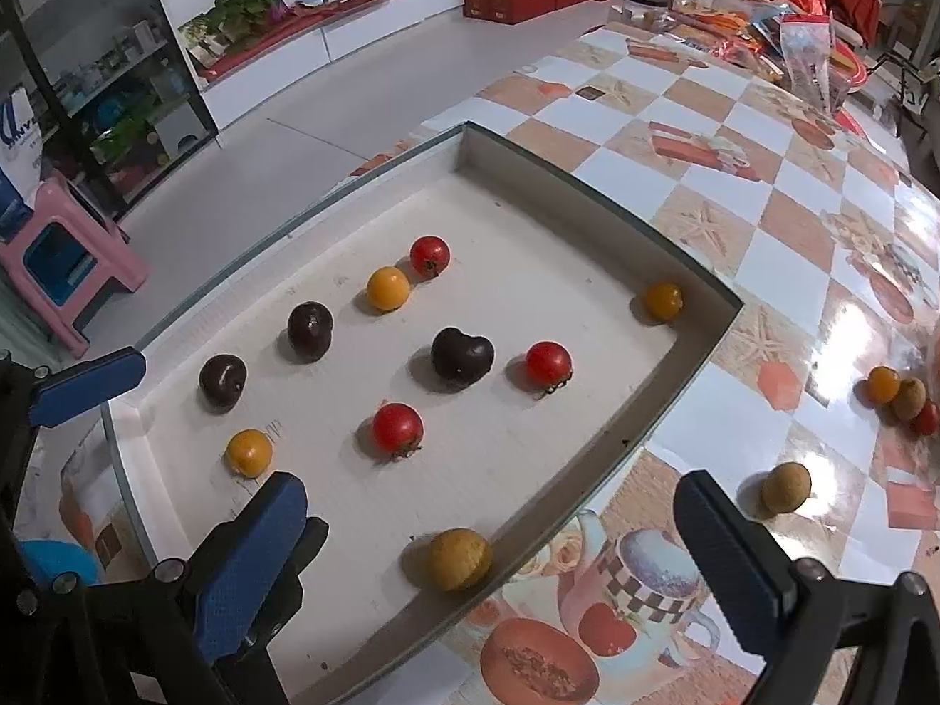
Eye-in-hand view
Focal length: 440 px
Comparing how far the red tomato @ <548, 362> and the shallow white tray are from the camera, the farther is the shallow white tray.
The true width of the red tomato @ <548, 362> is 2.0 cm.
